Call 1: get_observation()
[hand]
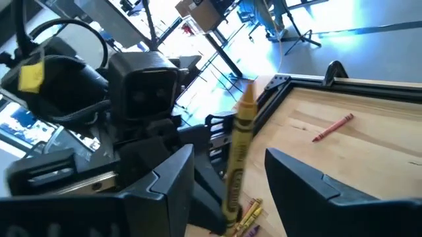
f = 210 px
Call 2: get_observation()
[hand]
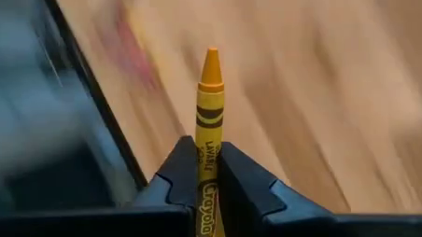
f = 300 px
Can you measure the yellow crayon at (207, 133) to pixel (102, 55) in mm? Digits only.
339
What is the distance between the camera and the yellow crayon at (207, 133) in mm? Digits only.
92
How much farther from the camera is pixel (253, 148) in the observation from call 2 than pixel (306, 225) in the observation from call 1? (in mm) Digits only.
262
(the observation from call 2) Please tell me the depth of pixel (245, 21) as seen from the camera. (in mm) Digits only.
296
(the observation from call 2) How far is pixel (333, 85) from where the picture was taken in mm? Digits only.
281
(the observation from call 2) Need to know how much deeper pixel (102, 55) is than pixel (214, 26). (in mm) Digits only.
76
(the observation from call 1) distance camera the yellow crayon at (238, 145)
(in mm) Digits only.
101
